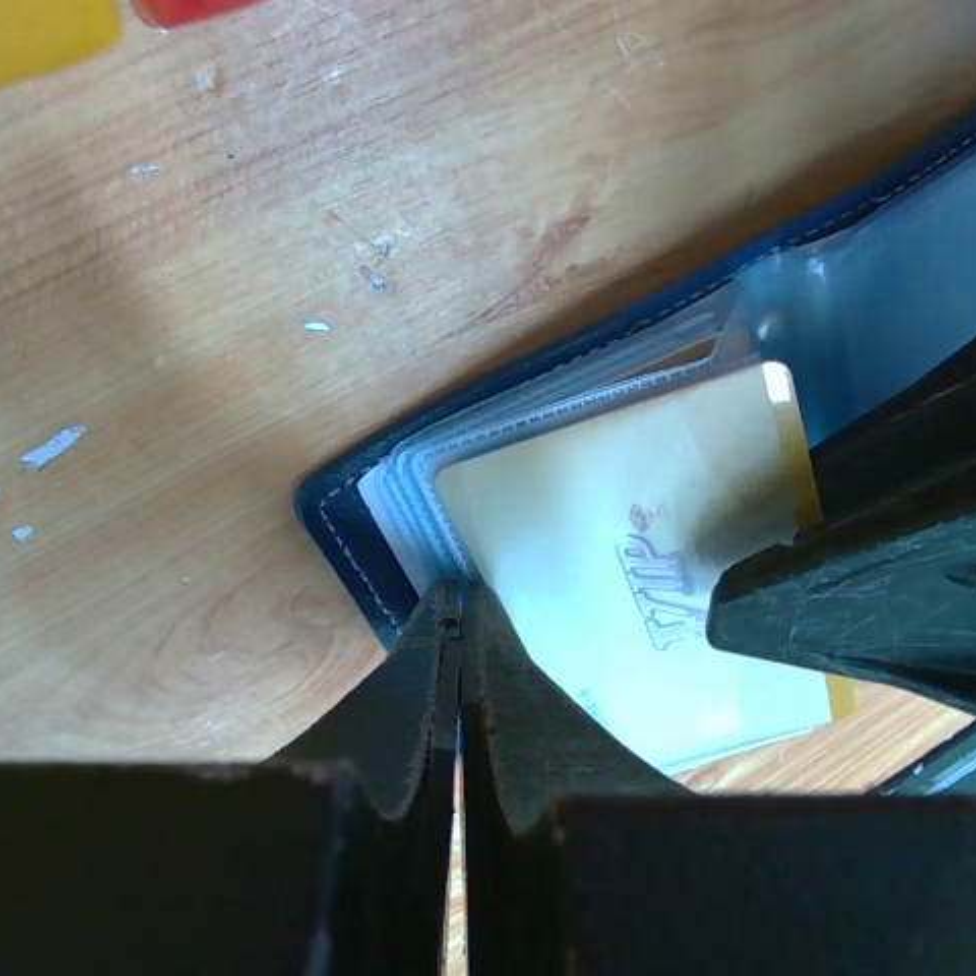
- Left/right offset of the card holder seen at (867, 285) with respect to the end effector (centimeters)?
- Right 6.8 centimeters.
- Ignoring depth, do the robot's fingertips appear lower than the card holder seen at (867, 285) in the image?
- Yes.
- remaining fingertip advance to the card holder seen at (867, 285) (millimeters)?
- 38 millimeters.
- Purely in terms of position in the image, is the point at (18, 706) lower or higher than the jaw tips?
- Lower.
